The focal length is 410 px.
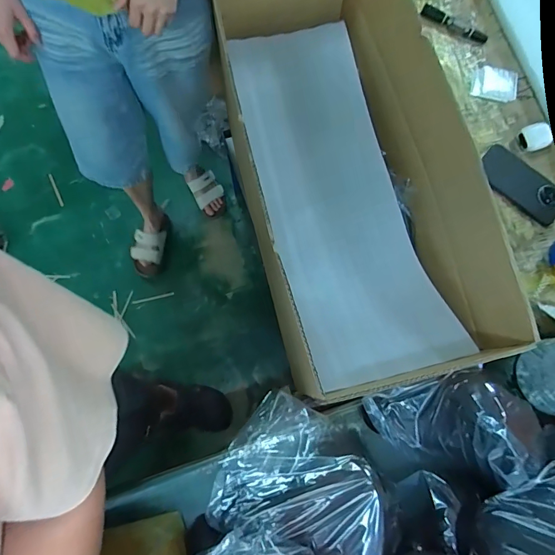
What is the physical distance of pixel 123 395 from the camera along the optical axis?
0.743 meters

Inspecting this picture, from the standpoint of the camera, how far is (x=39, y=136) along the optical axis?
5.181ft

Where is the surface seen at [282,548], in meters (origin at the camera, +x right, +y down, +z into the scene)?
(0.007, 0.382, 0.584)

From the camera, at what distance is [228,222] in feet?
4.995

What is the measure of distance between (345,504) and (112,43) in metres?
0.864

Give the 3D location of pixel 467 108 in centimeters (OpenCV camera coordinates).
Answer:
(35.6, -31.8, 77.6)

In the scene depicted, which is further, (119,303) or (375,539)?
(119,303)

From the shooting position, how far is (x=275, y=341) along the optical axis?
143.5 cm

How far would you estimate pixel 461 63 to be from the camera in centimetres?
79.6

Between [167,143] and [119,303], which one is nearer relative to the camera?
[167,143]

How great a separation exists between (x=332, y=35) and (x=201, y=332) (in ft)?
3.218

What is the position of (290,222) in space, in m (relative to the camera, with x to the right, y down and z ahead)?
(0.025, -0.110, 0.824)

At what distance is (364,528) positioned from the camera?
589mm

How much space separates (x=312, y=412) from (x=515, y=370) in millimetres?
325

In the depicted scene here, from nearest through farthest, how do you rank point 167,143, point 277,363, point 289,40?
1. point 289,40
2. point 167,143
3. point 277,363

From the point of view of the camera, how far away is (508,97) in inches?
30.84

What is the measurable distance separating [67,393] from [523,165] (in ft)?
2.651

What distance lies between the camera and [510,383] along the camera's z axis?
1.937 feet

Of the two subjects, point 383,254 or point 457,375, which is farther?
point 383,254

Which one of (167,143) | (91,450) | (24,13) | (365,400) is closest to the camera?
(91,450)

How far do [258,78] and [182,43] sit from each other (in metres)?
0.165

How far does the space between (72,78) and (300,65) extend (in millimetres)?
458

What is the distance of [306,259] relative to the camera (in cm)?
80.9
